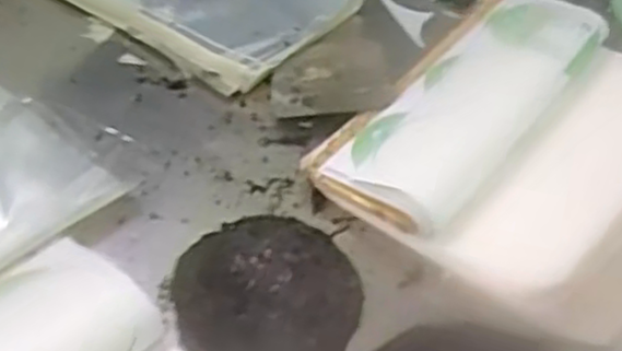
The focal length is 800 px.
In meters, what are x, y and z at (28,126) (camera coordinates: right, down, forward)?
(-0.359, -0.062, 1.000)

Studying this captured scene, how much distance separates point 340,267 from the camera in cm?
86.2

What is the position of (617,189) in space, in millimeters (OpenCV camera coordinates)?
(361, 16, 968)

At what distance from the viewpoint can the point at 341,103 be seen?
1.023m

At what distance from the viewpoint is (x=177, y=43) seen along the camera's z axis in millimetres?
1114

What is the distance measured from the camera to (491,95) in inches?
39.71

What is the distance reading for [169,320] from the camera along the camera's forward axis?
82.0cm

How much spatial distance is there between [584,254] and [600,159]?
6.57 inches

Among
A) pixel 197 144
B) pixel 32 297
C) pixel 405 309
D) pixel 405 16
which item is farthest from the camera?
pixel 405 16

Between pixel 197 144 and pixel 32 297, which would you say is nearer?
pixel 32 297

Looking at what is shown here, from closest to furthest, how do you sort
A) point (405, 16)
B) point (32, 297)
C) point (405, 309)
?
point (32, 297) → point (405, 309) → point (405, 16)

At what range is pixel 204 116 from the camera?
1.041 meters

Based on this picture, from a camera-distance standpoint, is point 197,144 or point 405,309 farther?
point 197,144

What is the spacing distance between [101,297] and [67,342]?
5.4cm

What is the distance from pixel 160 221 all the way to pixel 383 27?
20.81 inches

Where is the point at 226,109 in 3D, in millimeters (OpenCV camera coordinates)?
(-111, -87, 1050)

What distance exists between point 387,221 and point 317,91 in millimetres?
213

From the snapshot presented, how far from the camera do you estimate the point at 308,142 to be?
1027mm

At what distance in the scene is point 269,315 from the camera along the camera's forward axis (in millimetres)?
817

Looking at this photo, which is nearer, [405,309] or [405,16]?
[405,309]

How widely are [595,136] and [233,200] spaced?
1.551ft

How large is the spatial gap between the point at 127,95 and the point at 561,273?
0.587 meters

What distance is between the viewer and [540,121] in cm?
101.2
